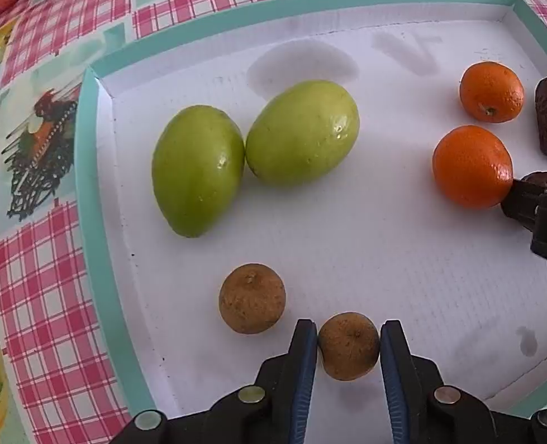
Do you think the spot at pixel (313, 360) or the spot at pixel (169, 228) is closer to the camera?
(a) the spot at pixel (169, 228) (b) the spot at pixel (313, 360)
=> b
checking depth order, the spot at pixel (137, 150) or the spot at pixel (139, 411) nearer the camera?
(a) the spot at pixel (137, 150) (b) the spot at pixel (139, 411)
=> b
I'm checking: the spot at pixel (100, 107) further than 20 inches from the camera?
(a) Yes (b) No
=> b
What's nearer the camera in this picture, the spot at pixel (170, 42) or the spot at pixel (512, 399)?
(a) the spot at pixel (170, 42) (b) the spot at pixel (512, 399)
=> b
